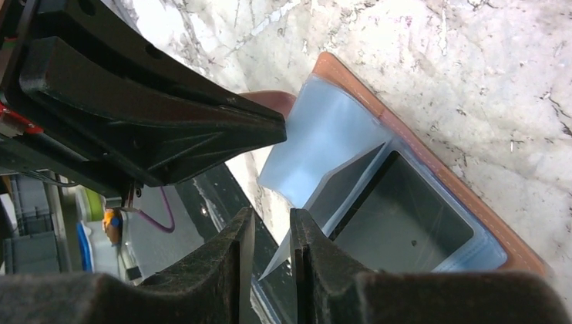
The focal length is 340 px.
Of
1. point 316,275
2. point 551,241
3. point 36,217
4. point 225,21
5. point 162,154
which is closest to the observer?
point 316,275

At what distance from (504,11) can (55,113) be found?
178 millimetres

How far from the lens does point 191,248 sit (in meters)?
0.452

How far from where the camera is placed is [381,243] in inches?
7.13

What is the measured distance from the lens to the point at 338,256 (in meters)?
0.087

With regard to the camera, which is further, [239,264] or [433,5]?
[433,5]

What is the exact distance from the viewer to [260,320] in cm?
31.5

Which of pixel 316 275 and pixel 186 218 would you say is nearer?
pixel 316 275

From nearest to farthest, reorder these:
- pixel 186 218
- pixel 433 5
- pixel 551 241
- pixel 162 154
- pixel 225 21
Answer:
pixel 551 241, pixel 433 5, pixel 162 154, pixel 225 21, pixel 186 218

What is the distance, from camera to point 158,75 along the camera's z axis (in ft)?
0.521

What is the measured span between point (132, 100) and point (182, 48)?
271 mm

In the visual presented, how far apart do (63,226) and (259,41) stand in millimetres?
2351

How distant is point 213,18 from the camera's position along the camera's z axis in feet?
1.049

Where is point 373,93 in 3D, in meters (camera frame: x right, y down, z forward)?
(0.048, -0.037, 0.184)

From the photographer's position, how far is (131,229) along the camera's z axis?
76.4cm

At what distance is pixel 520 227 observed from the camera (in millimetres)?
134

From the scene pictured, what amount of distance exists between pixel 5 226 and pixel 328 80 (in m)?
2.606

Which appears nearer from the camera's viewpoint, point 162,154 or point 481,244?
point 481,244

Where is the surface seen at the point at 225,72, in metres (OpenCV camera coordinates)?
(-0.057, -0.084, 0.316)

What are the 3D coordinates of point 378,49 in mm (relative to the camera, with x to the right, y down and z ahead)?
(49, -60, 179)

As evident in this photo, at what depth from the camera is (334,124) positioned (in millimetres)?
193

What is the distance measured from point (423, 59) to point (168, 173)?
150 mm

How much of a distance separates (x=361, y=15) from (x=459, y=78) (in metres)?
0.067
